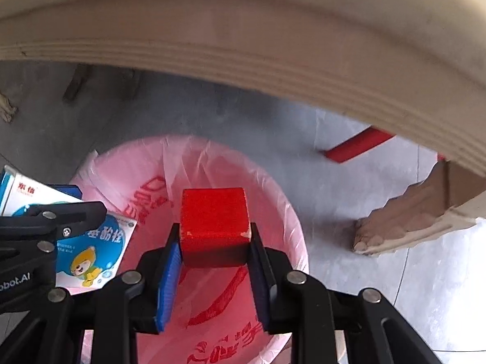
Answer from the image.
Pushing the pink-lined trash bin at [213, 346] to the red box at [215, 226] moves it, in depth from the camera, closer
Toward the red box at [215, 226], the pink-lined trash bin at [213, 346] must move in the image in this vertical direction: up.
